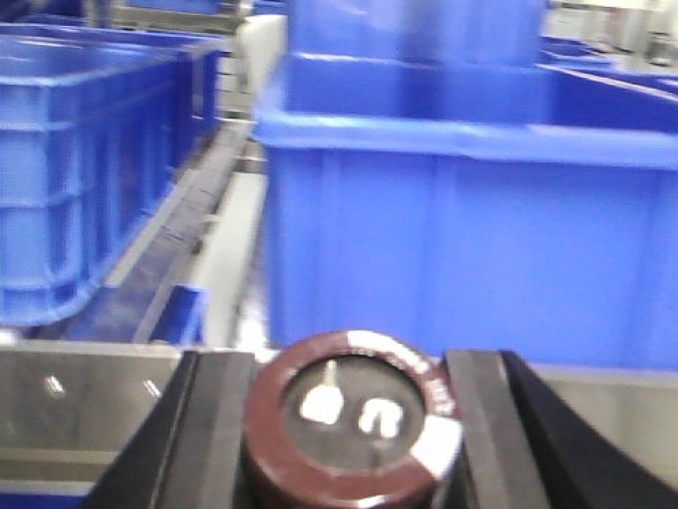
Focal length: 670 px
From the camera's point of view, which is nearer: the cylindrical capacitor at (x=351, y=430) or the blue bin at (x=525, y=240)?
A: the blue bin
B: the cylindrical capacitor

B: the cylindrical capacitor

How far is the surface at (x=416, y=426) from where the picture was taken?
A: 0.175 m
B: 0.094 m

B: 0.094 m

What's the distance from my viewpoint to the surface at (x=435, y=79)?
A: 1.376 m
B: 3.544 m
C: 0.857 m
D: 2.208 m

C: 0.857 m

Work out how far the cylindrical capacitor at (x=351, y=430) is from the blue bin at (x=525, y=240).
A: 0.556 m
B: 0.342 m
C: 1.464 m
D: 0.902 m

B: 0.342 m

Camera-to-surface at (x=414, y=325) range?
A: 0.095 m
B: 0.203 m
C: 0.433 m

C: 0.433 m

